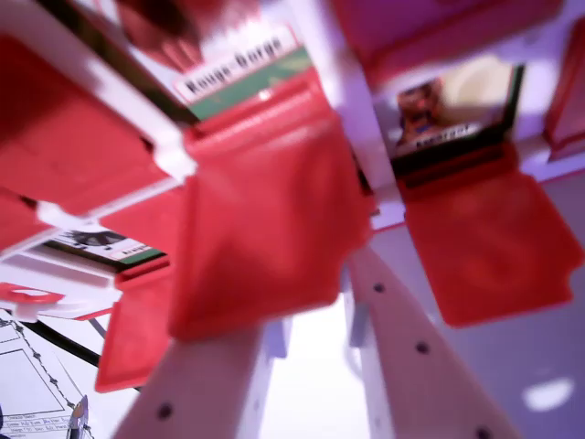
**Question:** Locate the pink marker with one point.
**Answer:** I don't see any pink marker in this image.

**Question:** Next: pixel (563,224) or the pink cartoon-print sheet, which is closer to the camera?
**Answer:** This image doesn't seem to have a pink cartoon-print sheet in it.

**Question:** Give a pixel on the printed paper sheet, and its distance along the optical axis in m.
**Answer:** (32,384), 0.17m

